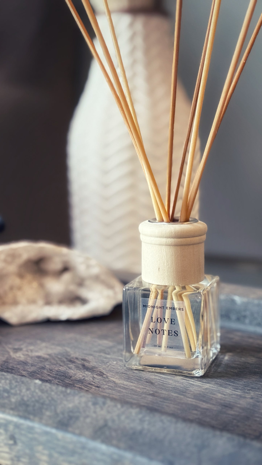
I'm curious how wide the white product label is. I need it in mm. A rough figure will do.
26
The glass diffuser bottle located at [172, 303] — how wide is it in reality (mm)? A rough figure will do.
56
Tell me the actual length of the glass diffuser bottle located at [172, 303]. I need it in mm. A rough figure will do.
90
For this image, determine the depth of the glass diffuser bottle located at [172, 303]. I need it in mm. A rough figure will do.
396
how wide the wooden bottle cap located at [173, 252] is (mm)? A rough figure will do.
47
